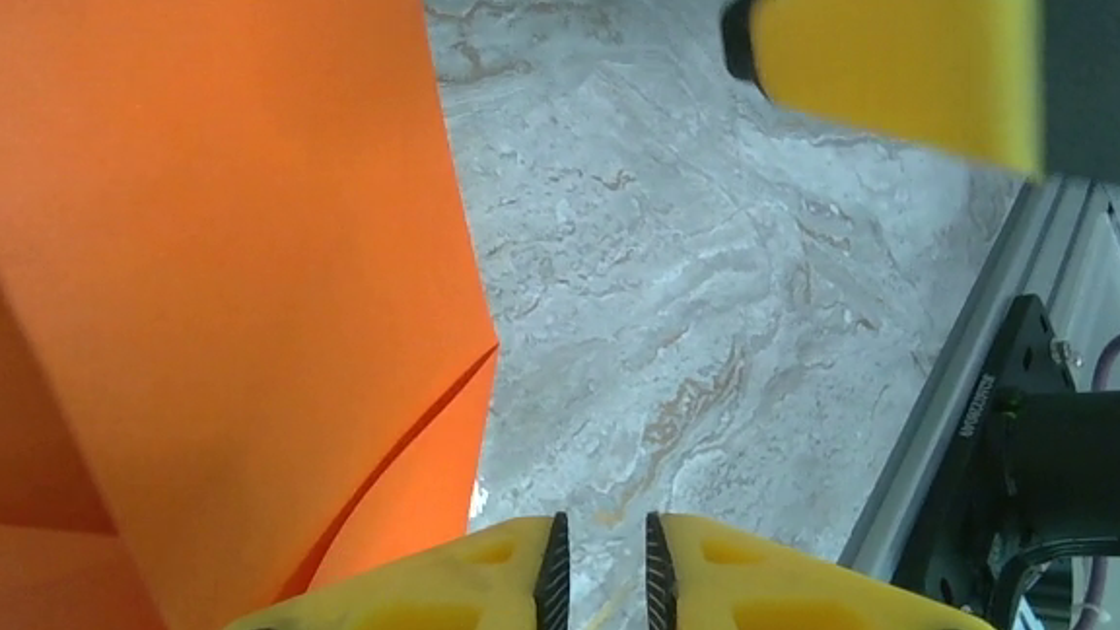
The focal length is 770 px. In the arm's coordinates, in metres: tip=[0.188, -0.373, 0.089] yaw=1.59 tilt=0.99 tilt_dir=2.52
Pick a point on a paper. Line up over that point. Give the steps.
Paper: at (201, 191)
Going straight down, the gripper lands at: (344, 533)
Error right in the picture: about -0.044 m
Error up in the picture: about 0.045 m
Picture right, in the arm's axes = (cos(yaw), sin(yaw)) = (cos(1.59), sin(1.59)) = (-0.019, 1.000)
Picture up, in the arm's axes = (-sin(yaw), cos(yaw)) = (-1.000, -0.019)
Move = error right * picture right + error up * picture up = -0.044 * (-0.019, 1.000) + 0.045 * (-1.000, -0.019) = (-0.044, -0.045) m
New position = tip + move = (0.188, -0.373) + (-0.044, -0.045) = (0.144, -0.418) m
Length of the move = sqrt((-0.044)^2 + (-0.045)^2) = 0.063 m
Already lined up (within 0.02 m)? 0.063 >= 0.02, so no
